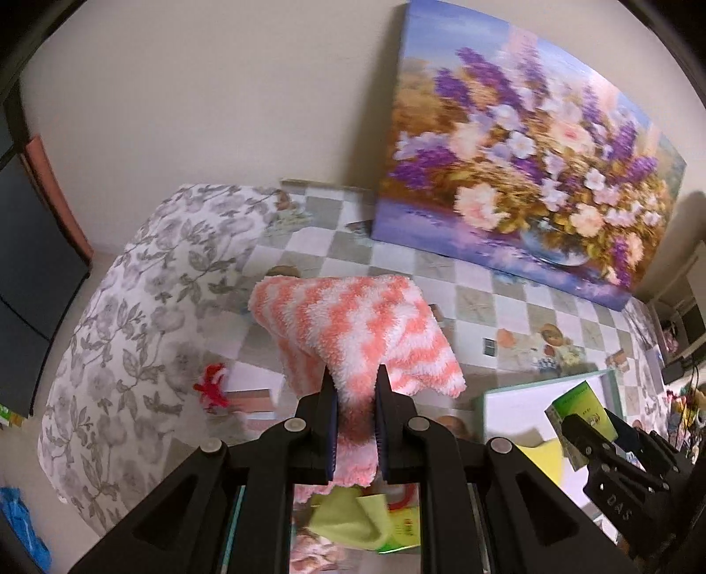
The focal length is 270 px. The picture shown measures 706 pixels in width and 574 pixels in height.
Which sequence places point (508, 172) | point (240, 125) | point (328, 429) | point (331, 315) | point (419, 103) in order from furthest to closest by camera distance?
1. point (240, 125)
2. point (508, 172)
3. point (419, 103)
4. point (331, 315)
5. point (328, 429)

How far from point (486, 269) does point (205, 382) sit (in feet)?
1.453

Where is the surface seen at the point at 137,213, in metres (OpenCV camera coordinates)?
(-0.701, -0.294, 0.641)

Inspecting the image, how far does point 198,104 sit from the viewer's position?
36.6 centimetres

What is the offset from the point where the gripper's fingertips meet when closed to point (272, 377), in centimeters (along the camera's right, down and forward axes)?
(-9.4, 5.3, 17.2)

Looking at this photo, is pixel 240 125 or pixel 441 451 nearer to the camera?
pixel 441 451

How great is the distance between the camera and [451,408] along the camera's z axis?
0.293m

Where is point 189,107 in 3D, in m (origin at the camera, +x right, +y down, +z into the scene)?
(-0.334, -0.404, 0.370)

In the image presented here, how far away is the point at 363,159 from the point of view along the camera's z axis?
440mm

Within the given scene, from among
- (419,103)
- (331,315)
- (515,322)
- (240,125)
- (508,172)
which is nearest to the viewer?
(331,315)

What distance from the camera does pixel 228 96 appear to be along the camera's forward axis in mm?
356

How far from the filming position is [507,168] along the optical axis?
304 mm

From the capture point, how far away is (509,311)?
0.368 metres

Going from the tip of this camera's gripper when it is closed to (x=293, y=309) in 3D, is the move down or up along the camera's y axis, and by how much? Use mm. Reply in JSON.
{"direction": "up", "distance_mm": 32}

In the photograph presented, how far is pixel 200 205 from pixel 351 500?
56.3 centimetres

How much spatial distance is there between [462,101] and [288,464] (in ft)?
1.316

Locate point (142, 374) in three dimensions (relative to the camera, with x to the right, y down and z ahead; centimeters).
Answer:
(-28.8, 9.7, 28.2)

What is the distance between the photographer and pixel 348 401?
3.71 inches

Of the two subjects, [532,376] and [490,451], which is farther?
[532,376]

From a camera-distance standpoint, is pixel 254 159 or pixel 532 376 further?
pixel 254 159

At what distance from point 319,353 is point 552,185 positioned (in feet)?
1.362

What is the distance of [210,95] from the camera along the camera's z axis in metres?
0.351

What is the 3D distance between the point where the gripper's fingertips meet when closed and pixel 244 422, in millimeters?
212

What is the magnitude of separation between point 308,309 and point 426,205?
317 millimetres

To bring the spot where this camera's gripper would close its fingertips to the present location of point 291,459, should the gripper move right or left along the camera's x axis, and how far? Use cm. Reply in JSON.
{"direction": "left", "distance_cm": 1.7}

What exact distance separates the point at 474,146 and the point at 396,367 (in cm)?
33.6

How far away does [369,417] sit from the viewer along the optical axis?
96 mm
